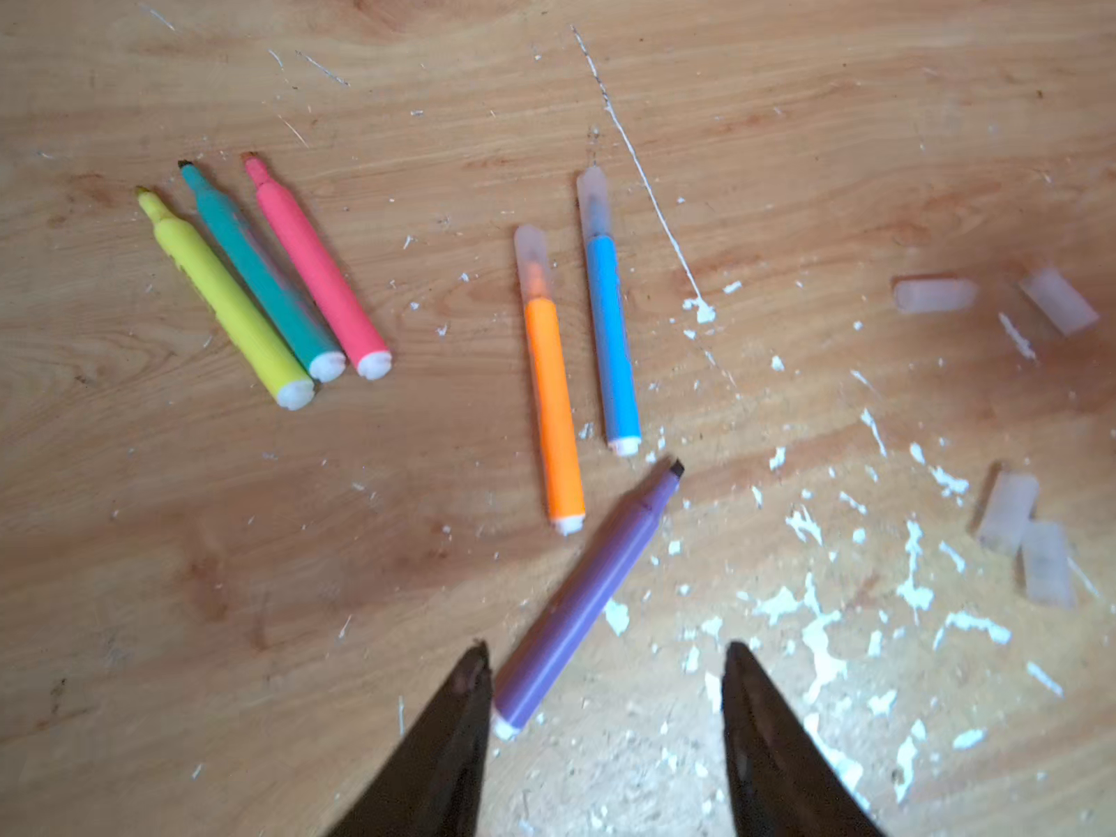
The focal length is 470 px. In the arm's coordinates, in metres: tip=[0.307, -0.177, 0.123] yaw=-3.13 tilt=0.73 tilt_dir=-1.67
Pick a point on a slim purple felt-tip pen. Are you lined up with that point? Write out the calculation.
Slim purple felt-tip pen: at (550, 643)
Spot straight below the gripper: (567, 605)
Offset right in the picture ≈ -0.007 m
Offset up in the picture ≈ -0.013 m
Picture right, in the arm's axes = (cos(yaw), sin(yaw)) = (cos(-3.13), sin(-3.13)) = (-1.000, -0.012)
Picture up, in the arm's axes = (-sin(yaw), cos(yaw)) = (0.012, -1.000)
Move = offset right * picture right + offset up * picture up = -0.007 * (-1.000, -0.012) + (-0.013) * (0.012, -1.000) = (0.007, 0.013) m
Goal = tip + move = (0.307, -0.177) + (0.007, 0.013) = (0.314, -0.164) m
Length of the move = sqrt(0.007^2 + 0.013^2) = 0.015 m
Lined up (within 0.02 m)? 0.015 < 0.02, so yes
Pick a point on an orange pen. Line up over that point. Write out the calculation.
Orange pen: at (564, 486)
Spot straight below the gripper: (567, 605)
Offset right in the picture ≈ -0.002 m
Offset up in the picture ≈ 0.045 m
Picture right, in the arm's axes = (cos(yaw), sin(yaw)) = (cos(-3.13), sin(-3.13)) = (-1.000, -0.012)
Picture up, in the arm's axes = (-sin(yaw), cos(yaw)) = (0.012, -1.000)
Move = offset right * picture right + offset up * picture up = -0.002 * (-1.000, -0.012) + 0.045 * (0.012, -1.000) = (0.003, -0.045) m
Goal = tip + move = (0.307, -0.177) + (0.003, -0.045) = (0.310, -0.222) m
Length of the move = sqrt(0.003^2 + (-0.045)^2) = 0.045 m
Lined up before the move (within 0.02 m)? 0.045 >= 0.02, so no
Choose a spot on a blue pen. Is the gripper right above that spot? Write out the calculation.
Blue pen: at (592, 187)
Spot straight below the gripper: (567, 605)
Offset right in the picture ≈ 0.010 m
Offset up in the picture ≈ 0.184 m
Picture right, in the arm's axes = (cos(yaw), sin(yaw)) = (cos(-3.13), sin(-3.13)) = (-1.000, -0.012)
Picture up, in the arm's axes = (-sin(yaw), cos(yaw)) = (0.012, -1.000)
Move = offset right * picture right + offset up * picture up = 0.010 * (-1.000, -0.012) + 0.184 * (0.012, -1.000) = (-0.008, -0.184) m
Goal = tip + move = (0.307, -0.177) + (-0.008, -0.184) = (0.299, -0.361) m
Length of the move = sqrt((-0.008)^2 + (-0.184)^2) = 0.184 m
Lined up (within 0.02 m)? 0.184 >= 0.02, so no
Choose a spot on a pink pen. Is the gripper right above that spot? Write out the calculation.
Pink pen: at (294, 231)
Spot straight below the gripper: (567, 605)
Offset right in the picture ≈ -0.126 m
Offset up in the picture ≈ 0.151 m
Picture right, in the arm's axes = (cos(yaw), sin(yaw)) = (cos(-3.13), sin(-3.13)) = (-1.000, -0.012)
Picture up, in the arm's axes = (-sin(yaw), cos(yaw)) = (0.012, -1.000)
Move = offset right * picture right + offset up * picture up = -0.126 * (-1.000, -0.012) + 0.151 * (0.012, -1.000) = (0.128, -0.149) m
Goal = tip + move = (0.307, -0.177) + (0.128, -0.149) = (0.435, -0.326) m
Length of the move = sqrt(0.128^2 + (-0.149)^2) = 0.196 m
Lined up (within 0.02 m)? 0.196 >= 0.02, so no
